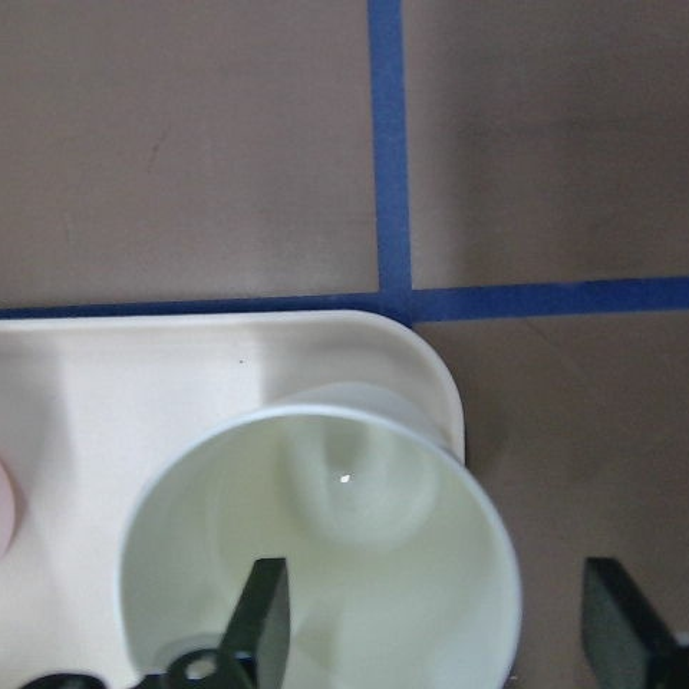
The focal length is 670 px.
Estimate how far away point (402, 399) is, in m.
0.203
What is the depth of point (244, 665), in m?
0.111
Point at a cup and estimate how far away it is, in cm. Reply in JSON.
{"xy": [336, 480], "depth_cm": 20.8}
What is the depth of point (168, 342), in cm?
20.3
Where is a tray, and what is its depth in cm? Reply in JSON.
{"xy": [83, 402], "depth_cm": 20.7}
